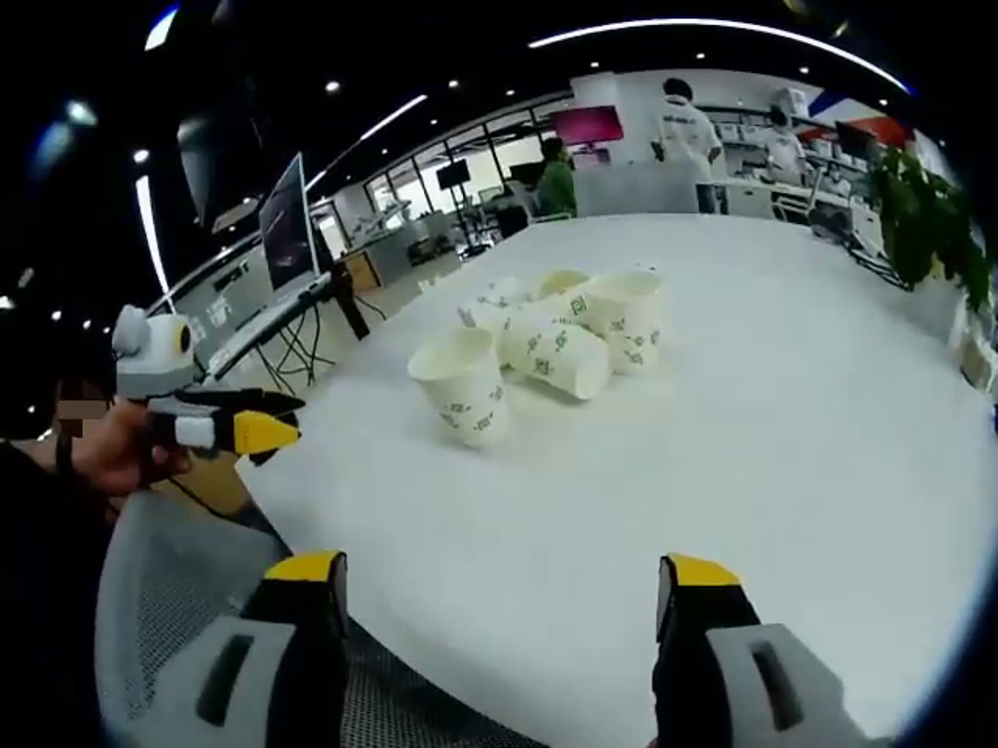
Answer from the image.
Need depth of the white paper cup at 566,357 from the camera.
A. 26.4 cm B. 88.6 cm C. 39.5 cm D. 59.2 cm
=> A. 26.4 cm
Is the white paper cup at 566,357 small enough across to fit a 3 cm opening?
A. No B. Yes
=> A. No
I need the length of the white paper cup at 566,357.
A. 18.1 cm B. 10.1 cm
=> B. 10.1 cm
